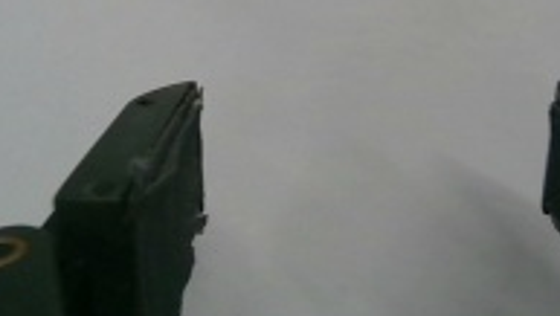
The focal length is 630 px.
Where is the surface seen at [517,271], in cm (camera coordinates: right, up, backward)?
(4.3, -2.1, -11.5)

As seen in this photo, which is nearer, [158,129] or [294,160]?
[158,129]

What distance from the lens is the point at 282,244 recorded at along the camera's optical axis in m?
0.123

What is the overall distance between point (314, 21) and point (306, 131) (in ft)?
0.097

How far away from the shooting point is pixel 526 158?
0.124 metres

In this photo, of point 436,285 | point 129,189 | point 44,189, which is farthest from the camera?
point 44,189

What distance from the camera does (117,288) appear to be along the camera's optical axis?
0.071 meters

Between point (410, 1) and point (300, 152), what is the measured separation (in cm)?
4.7

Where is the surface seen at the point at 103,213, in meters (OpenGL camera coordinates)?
(-0.018, -0.006, -0.068)

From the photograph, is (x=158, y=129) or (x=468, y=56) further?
(x=468, y=56)

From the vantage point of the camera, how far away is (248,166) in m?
0.132

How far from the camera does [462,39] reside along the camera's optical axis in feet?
0.454

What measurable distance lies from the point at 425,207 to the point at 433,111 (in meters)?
0.022

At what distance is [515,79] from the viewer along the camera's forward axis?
132 mm

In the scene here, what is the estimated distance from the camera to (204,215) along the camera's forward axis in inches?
4.96

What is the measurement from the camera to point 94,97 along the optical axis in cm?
14.5

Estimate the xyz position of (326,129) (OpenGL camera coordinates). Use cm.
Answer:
(1.0, 0.6, -13.3)

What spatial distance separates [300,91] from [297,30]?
17mm

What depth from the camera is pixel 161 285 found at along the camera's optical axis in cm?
7.7

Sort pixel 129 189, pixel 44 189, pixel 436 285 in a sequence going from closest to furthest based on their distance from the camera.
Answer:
pixel 129 189 < pixel 436 285 < pixel 44 189

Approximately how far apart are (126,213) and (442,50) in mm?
92

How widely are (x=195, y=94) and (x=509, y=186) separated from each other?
0.213 feet
